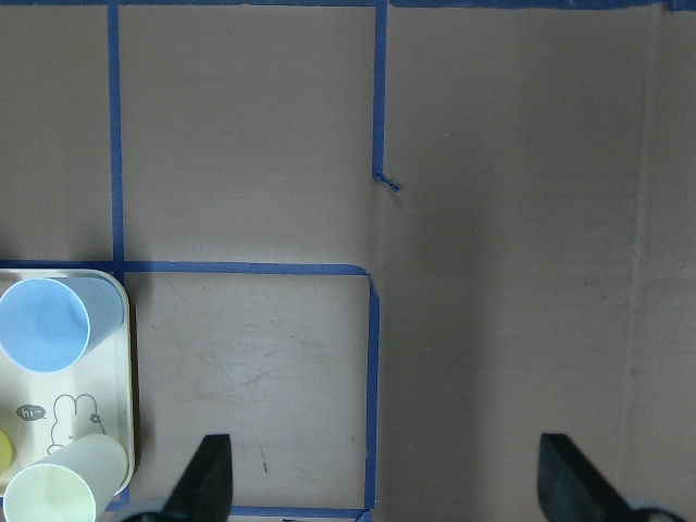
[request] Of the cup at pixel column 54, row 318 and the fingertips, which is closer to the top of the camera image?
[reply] The cup at pixel column 54, row 318 is nearer the top of the camera image than the fingertips.
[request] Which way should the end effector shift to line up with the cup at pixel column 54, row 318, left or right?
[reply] Left.
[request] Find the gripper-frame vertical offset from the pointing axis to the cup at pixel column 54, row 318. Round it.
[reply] The gripper should go 3 cm down.
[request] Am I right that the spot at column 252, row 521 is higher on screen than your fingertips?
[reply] No.
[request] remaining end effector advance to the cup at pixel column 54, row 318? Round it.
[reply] 29 cm more.
